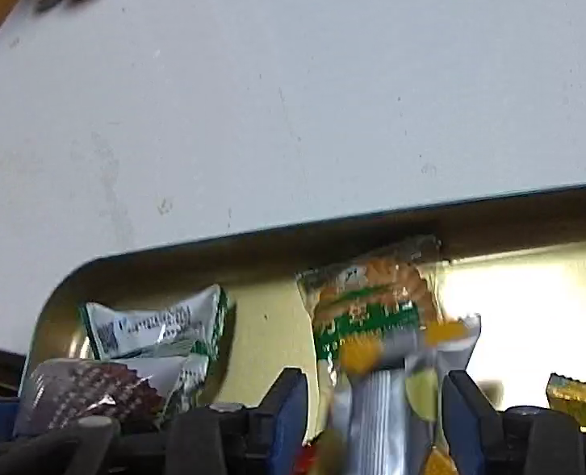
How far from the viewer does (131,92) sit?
423mm

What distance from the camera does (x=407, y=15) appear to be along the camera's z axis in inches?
13.79

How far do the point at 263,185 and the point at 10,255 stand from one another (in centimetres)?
19.8

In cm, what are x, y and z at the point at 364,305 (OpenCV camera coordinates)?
(2.8, 2.6, 23.3)

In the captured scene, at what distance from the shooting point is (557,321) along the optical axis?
0.219m

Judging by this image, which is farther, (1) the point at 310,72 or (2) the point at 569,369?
(1) the point at 310,72

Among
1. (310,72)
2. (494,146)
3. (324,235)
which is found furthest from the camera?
(310,72)

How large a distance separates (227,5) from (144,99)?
0.098 metres

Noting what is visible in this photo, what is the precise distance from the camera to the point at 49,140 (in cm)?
43.8

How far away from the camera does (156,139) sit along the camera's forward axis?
382mm

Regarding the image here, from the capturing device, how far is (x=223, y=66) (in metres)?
0.394

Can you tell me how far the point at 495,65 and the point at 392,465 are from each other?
0.800 ft

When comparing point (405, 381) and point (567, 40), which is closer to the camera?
point (405, 381)

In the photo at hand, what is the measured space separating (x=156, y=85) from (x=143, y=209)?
0.356 ft

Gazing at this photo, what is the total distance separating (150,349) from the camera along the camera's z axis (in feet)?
0.818

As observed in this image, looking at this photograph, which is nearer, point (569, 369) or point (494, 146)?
point (569, 369)

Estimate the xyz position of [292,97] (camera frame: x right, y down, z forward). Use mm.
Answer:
(-1, -83, 351)

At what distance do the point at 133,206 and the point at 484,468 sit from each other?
30.2 centimetres

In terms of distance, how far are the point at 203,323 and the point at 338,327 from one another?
6.8 cm

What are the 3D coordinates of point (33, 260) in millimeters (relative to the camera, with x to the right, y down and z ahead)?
(-173, 15, 375)

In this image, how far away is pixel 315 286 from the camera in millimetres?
268

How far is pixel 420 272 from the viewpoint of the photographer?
24.3 cm

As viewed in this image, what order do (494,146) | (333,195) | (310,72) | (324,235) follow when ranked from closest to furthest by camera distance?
1. (324,235)
2. (494,146)
3. (333,195)
4. (310,72)
